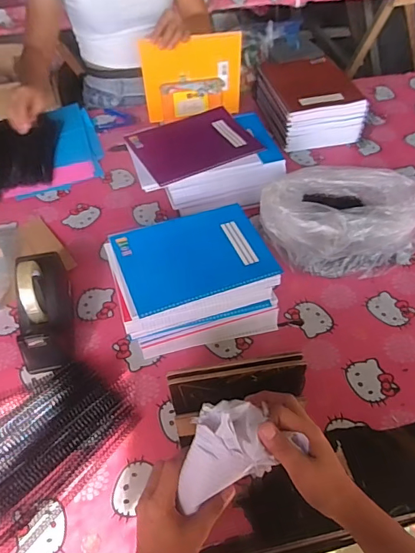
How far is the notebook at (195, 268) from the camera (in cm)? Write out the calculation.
Edge pixels: (116, 277), (261, 237)
Physical span ≈ 26.4 cm
Span in pixels = sqrt((261 - 116)^2 + (277 - 237)^2) = 150 px
Focal length ≈ 430 px
Depth = focal length * physical span / span in pixels = 430 * 26.4 / 150 = 75.7 cm
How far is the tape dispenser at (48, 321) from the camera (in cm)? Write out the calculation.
Edge pixels: (43, 253), (47, 372)
Physical span ≈ 20.8 cm
Span in pixels = sqrt((47 - 43)^2 + (372 - 253)^2) = 119 px
Depth = focal length * physical span / span in pixels = 430 * 20.8 / 119 = 75.2 cm
